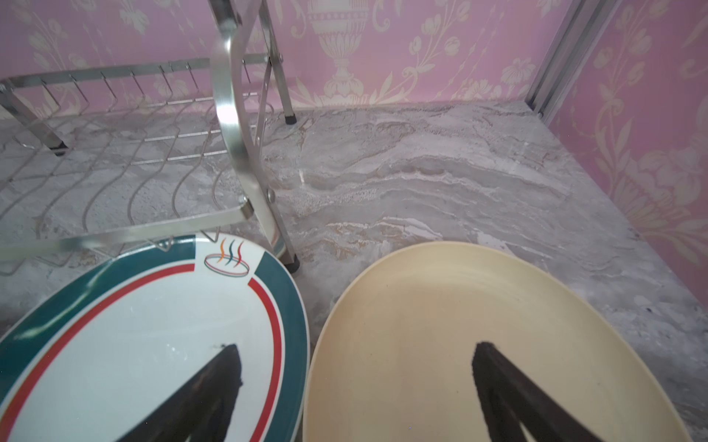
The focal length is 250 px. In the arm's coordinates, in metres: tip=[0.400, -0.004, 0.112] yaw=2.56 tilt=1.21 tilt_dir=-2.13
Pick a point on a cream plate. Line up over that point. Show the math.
Cream plate: at (443, 297)
Spot straight below the gripper: (359, 400)
Gap right in the picture ≈ 0.070 m
Gap up in the picture ≈ 0.064 m
Picture right, in the arm's axes = (cos(yaw), sin(yaw)) = (cos(2.56), sin(2.56)) = (-0.836, 0.549)
Picture up, in the arm's axes = (-sin(yaw), cos(yaw)) = (-0.549, -0.836)
Move = gap right × picture right + gap up × picture up = 0.070 × (-0.836, 0.549) + 0.064 × (-0.549, -0.836) = (-0.094, -0.015) m
New position = tip + move = (0.400, -0.004) + (-0.094, -0.015) = (0.306, -0.019) m
Distance to move = √((-0.094)² + (-0.015)²) = 0.095 m
Lined up before the move (within 0.02 m)? 0.095 ≥ 0.02, so no
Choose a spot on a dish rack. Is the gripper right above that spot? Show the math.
Dish rack: at (109, 177)
Spot straight below the gripper: (359, 400)
Gap right in the picture ≈ -0.305 m
Gap up in the picture ≈ 0.215 m
Picture right, in the arm's axes = (cos(yaw), sin(yaw)) = (cos(2.56), sin(2.56)) = (-0.836, 0.549)
Picture up, in the arm's axes = (-sin(yaw), cos(yaw)) = (-0.549, -0.836)
Move = gap right × picture right + gap up × picture up = -0.305 × (-0.836, 0.549) + 0.215 × (-0.549, -0.836) = (0.137, -0.347) m
New position = tip + move = (0.400, -0.004) + (0.137, -0.347) = (0.537, -0.351) m
Distance to move = √(0.137² + (-0.347)²) = 0.373 m
Lined up (within 0.02 m)? 0.373 ≥ 0.02, so no
